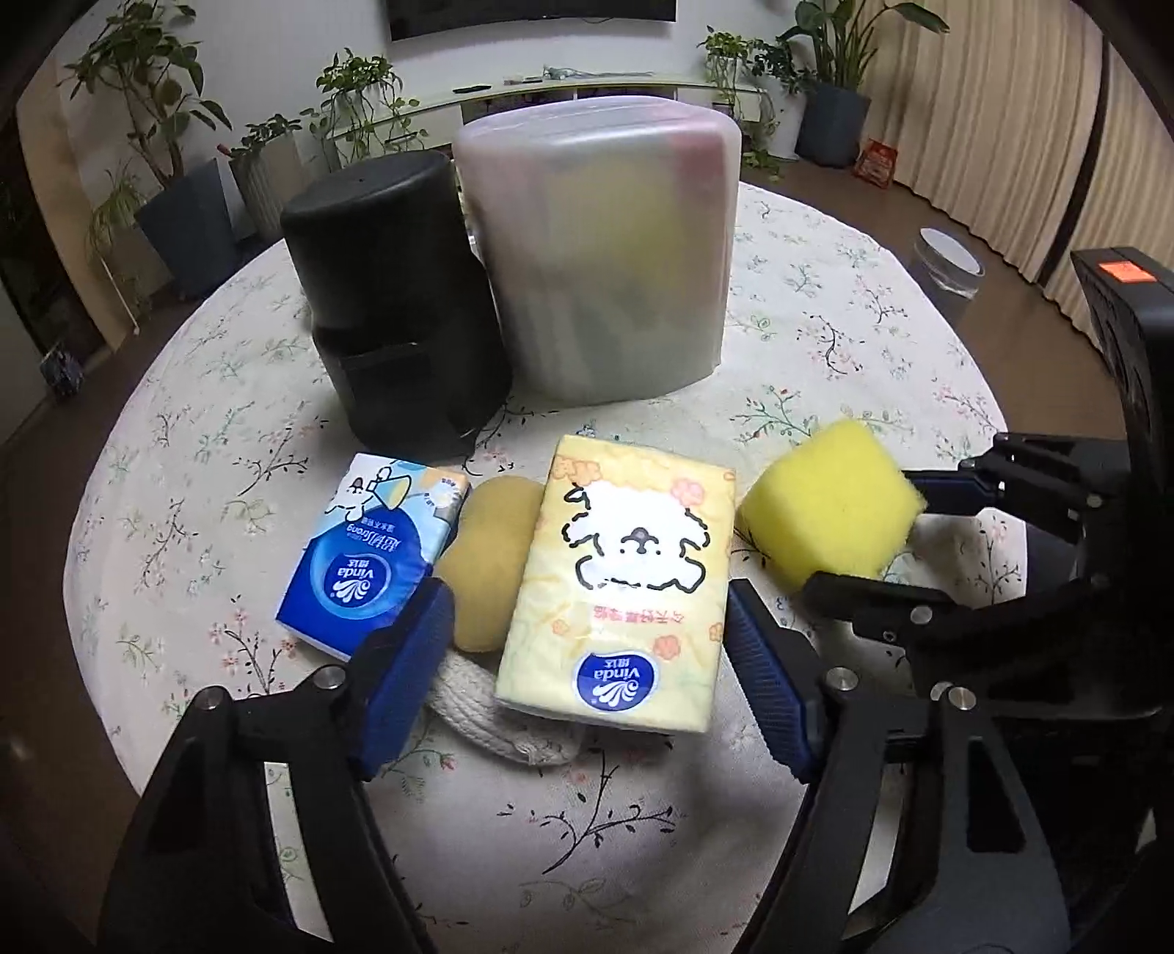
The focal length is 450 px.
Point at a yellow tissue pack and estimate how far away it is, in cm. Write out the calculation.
Position in the image: (624, 580)
Edge pixels: (524, 570), (725, 604)
Size in pixels = √((725 − 524)² + (604 − 570)²) = 204 px
Real size ≈ 5.0 cm
Distance = focal length × real size / size in pixels = 450 × 5.0 / 204 = 11.0 cm
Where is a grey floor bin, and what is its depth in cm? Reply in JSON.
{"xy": [947, 272], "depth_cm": 72.8}
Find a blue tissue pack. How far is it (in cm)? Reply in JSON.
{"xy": [375, 547], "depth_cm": 13.7}
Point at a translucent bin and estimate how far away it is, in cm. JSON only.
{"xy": [599, 257], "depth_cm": 14.9}
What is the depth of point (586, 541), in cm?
11.1
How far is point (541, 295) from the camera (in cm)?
16.1
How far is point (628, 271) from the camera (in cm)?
15.7
